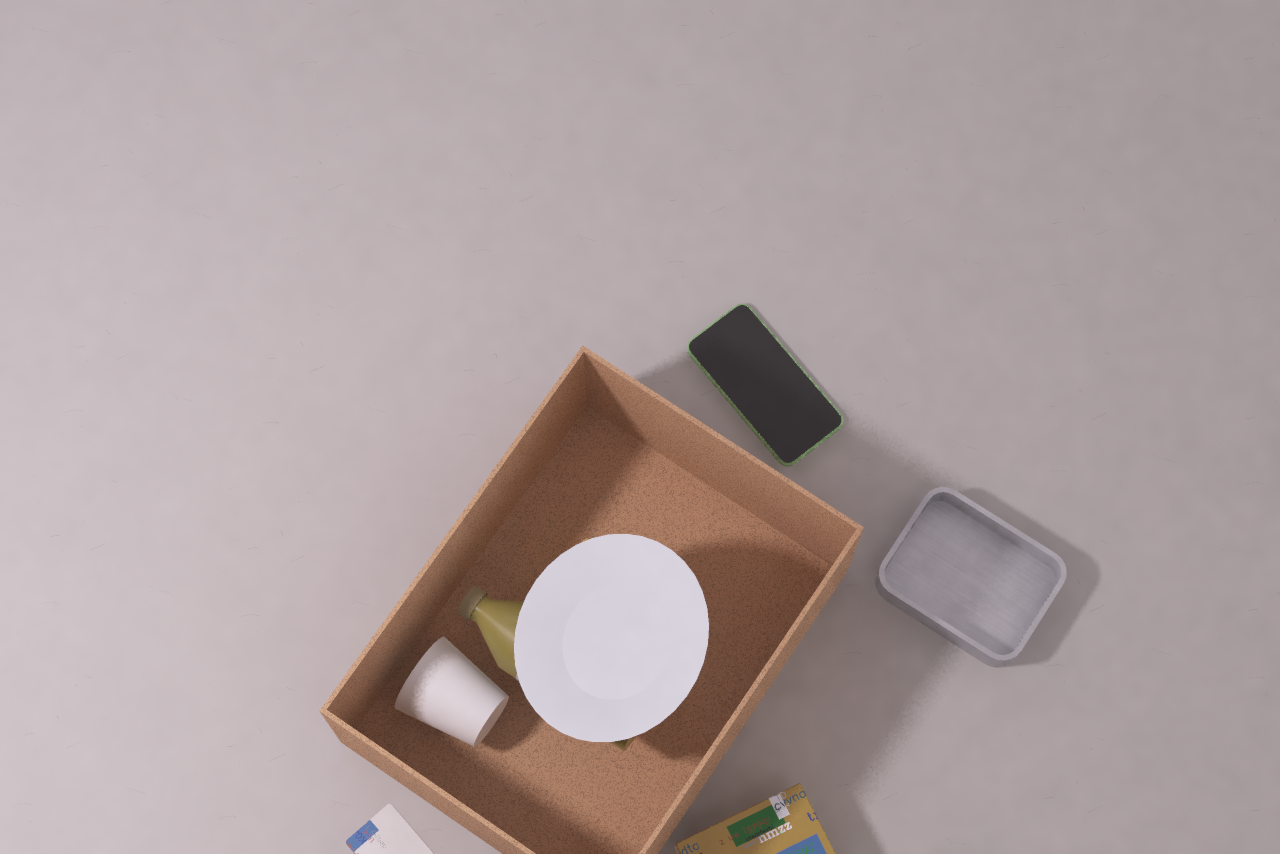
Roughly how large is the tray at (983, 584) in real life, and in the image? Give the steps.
True size ≈ 15.3 cm
Edge pixels: (901, 532), (1039, 620)
Apparent size = √((1039 − 901)² + (620 − 532)²) = 164 px
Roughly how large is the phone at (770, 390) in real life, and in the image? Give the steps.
True size ≈ 15.7 cm
Edge pixels: (713, 323), (817, 446)
Apparent size = √((817 − 713)² + (446 − 323)²) = 161 px
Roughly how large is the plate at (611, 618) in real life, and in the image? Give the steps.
True size ≈ 18.5 cm
Edge pixels: (611, 534), (611, 741)
Apparent size = 741 − 534 = 207 px
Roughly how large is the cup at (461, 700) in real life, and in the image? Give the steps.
True size ≈ 8.6 cm
Edge pixels: (414, 669), (494, 722)
Apparent size = √((494 − 414)² + (722 − 669)²) = 96 px
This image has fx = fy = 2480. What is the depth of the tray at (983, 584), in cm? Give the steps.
Distance from the camera = focal length × true size ÷ apparent size = 2480 × 15.3 ÷ 164 = 231.4 cm
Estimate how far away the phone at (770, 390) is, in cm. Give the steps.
Distance from the camera = focal length × true size ÷ apparent size = 2480 × 15.7 ÷ 161 = 241.8 cm
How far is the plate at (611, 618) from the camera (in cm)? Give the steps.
Distance from the camera = focal length × true size ÷ apparent size = 2480 × 18.5 ÷ 207 = 221.6 cm
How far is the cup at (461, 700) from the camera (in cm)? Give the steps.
Distance from the camera = focal length × true size ÷ apparent size = 2480 × 8.6 ÷ 96 = 222.2 cm
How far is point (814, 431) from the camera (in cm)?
237.1
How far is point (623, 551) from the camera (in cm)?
220.1
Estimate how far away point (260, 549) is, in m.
2.344
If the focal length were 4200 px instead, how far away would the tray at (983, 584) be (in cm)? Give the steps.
Distance from the camera = focal length × true size ÷ apparent size = 4200 × 15.3 ÷ 164 = 391.8 cm
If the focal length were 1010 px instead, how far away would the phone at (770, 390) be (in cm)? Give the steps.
Distance from the camera = focal length × true size ÷ apparent size = 1010 × 15.7 ÷ 161 = 98.5 cm
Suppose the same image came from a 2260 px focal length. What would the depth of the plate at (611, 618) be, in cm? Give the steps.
Distance from the camera = focal length × true size ÷ apparent size = 2260 × 18.5 ÷ 207 = 202.0 cm
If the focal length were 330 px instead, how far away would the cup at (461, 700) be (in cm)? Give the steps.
Distance from the camera = focal length × true size ÷ apparent size = 330 × 8.6 ÷ 96 = 29.6 cm
